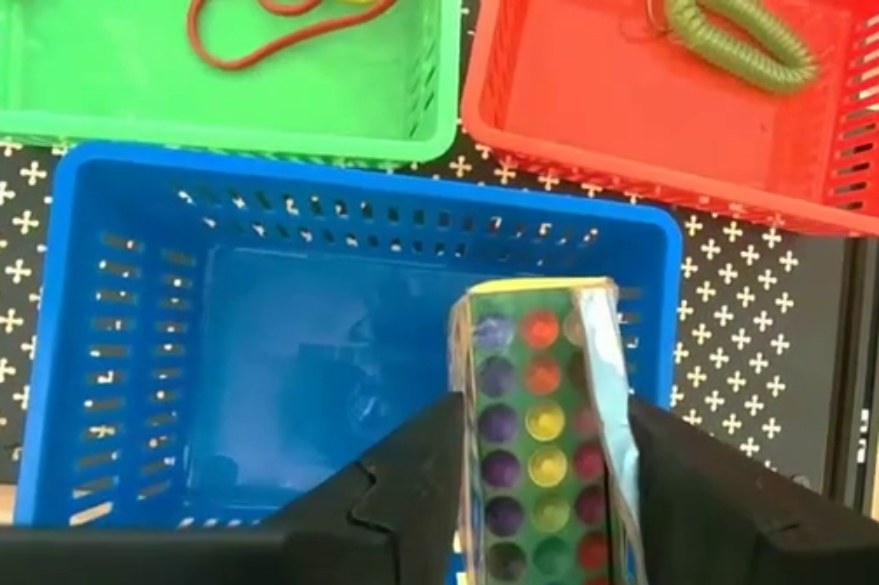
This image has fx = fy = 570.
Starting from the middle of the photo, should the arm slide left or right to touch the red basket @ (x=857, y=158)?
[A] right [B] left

[A]

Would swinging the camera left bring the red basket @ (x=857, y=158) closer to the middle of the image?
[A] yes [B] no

[B]

